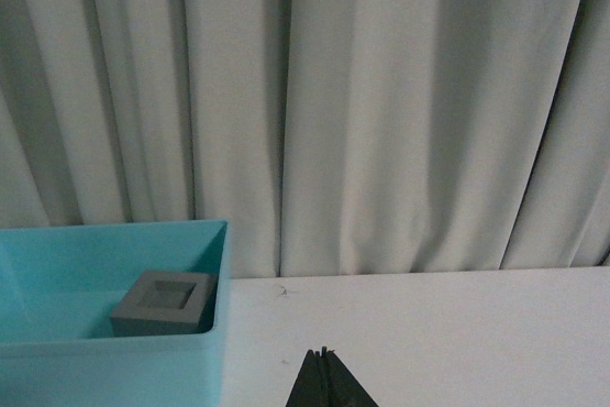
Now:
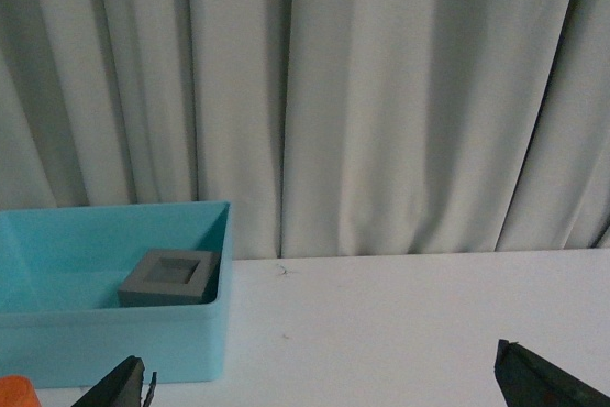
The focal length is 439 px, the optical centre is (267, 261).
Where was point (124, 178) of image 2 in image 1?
[119, 196]
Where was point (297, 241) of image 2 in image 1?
[296, 259]
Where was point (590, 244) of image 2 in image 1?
[597, 262]
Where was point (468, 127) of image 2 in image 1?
[473, 143]
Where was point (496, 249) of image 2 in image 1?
[501, 267]
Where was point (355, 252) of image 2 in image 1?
[356, 271]
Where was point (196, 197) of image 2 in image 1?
[192, 212]
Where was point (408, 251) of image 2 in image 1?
[410, 269]
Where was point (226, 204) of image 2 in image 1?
[224, 222]
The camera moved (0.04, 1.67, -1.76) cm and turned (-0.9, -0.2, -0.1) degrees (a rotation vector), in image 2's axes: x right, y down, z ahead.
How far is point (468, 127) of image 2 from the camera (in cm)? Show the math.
In image 1: (473, 143)
Lens distortion: small
With the camera's turn undone = (473, 143) rotated by (0.9, 0.2, 0.1) degrees = (476, 136)
Parallax in y = 136 − 127 = 9 px, too small to triangulate
Depth ≈ 53.4 cm
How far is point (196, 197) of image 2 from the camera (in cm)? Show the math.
In image 1: (192, 212)
Lens distortion: small
With the camera's turn undone = (192, 212) rotated by (0.9, 0.2, 0.1) degrees = (194, 205)
Parallax in y = 205 − 197 = 8 px, too small to triangulate
Depth ≈ 60.1 cm
